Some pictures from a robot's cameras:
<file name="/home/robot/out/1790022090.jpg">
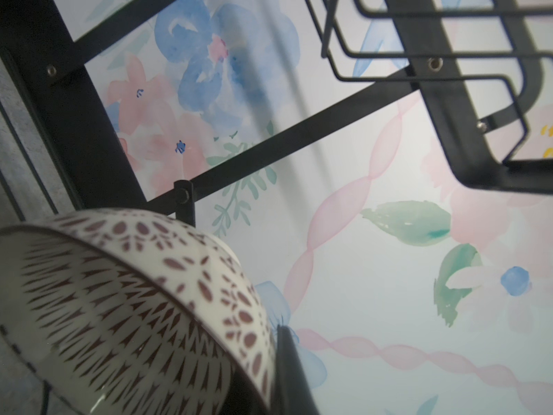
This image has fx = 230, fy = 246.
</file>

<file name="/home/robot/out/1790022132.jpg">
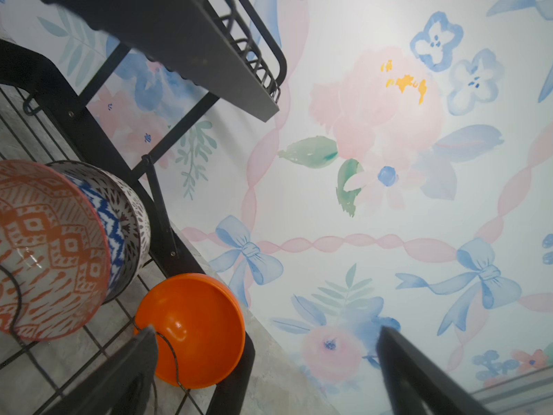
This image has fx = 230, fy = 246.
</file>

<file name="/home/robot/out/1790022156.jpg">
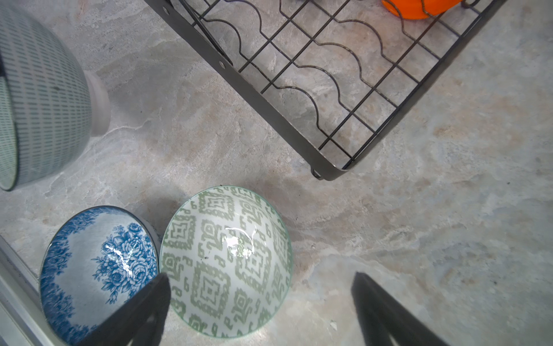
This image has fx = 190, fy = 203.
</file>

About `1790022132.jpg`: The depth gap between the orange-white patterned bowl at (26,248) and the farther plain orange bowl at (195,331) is 6.0 cm.
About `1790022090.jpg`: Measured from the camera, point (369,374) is 28.1 cm away.
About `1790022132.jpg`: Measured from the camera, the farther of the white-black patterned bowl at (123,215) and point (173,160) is point (173,160).
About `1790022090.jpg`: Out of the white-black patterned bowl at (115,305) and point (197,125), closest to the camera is the white-black patterned bowl at (115,305).
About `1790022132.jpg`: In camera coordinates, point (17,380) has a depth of 16.2 cm.
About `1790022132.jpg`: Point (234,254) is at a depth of 41.9 cm.
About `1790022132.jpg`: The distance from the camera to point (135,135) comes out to 35.9 cm.
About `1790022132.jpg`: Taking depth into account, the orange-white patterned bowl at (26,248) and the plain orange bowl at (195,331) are 16.4 cm apart.
